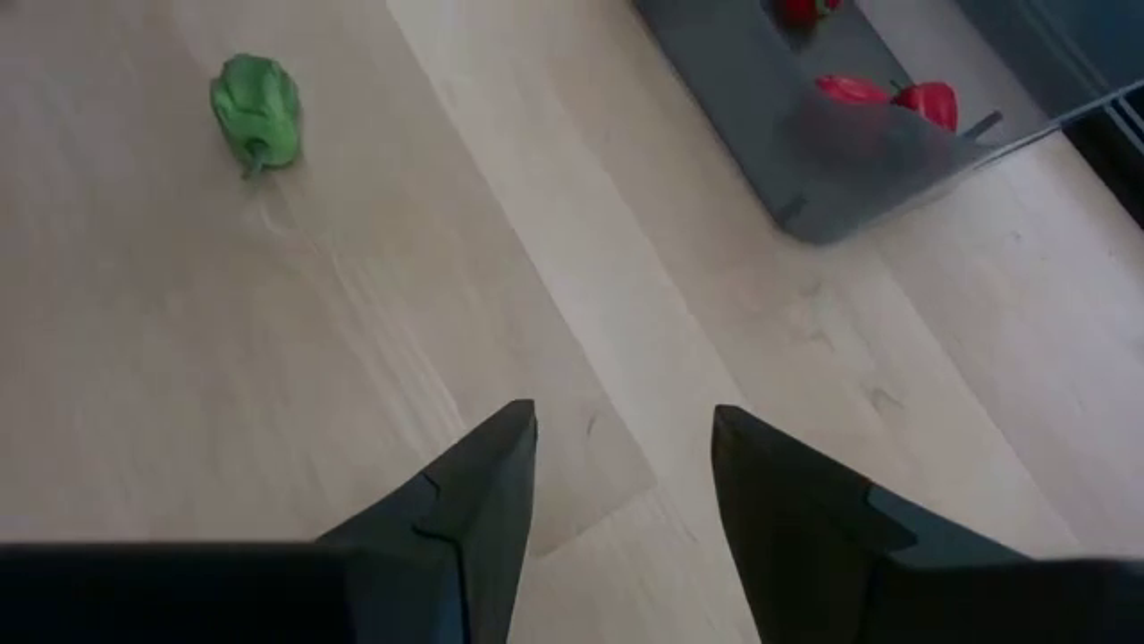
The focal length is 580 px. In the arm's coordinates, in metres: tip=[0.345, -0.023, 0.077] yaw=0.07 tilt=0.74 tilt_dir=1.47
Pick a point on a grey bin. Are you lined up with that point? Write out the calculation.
Grey bin: at (841, 145)
Where the gripper would land if lowered straight down: (565, 475)
Offset right in the picture ≈ 0.086 m
Offset up in the picture ≈ 0.104 m
Picture right, in the arm's axes = (cos(yaw), sin(yaw)) = (cos(0.07), sin(0.07)) = (0.998, 0.070)
Picture up, in the arm's axes = (-sin(yaw), cos(yaw)) = (-0.070, 0.998)
Move = offset right × picture right + offset up × picture up = 0.086 × (0.998, 0.070) + 0.104 × (-0.070, 0.998) = (0.079, 0.110) m
Target = tip + move = (0.345, -0.023) + (0.079, 0.110) = (0.424, 0.087) m
Length of the move = √(0.079² + 0.110²) = 0.135 m
Lined up (within 0.02 m)? 0.135 ≥ 0.02, so no
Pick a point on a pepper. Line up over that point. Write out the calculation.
Pepper: at (256, 104)
Where the gripper would land if lowered straight down: (565, 475)
Offset right in the picture ≈ -0.107 m
Offset up in the picture ≈ 0.111 m
Picture right, in the arm's axes = (cos(yaw), sin(yaw)) = (cos(0.07), sin(0.07)) = (0.998, 0.070)
Picture up, in the arm's axes = (-sin(yaw), cos(yaw)) = (-0.070, 0.998)
Move = offset right × picture right + offset up × picture up = -0.107 × (0.998, 0.070) + 0.111 × (-0.070, 0.998) = (-0.115, 0.103) m
Target = tip + move = (0.345, -0.023) + (-0.115, 0.103) = (0.230, 0.080) m
Length of the move = √((-0.115)² + 0.103²) = 0.154 m
Lined up before moving (within 0.02 m)? 0.154 ≥ 0.02, so no
